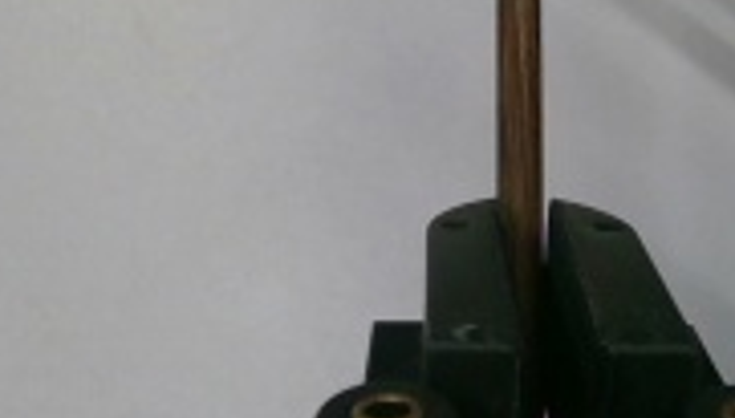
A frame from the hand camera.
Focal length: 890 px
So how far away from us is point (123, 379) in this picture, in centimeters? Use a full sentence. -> The distance between the lens and point (123, 379) is 18.0 centimeters.
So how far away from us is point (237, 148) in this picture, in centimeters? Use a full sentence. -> The distance between the lens and point (237, 148) is 19.9 centimeters.
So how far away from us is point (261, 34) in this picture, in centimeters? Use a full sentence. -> The distance between the lens and point (261, 34) is 21.2 centimeters.
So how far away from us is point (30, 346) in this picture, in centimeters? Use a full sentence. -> The distance between the lens and point (30, 346) is 18.7 centimeters.
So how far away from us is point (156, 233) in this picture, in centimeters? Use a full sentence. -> The distance between the lens and point (156, 233) is 19.3 centimeters.
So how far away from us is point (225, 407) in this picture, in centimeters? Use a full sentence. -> The distance between the lens and point (225, 407) is 17.3 centimeters.
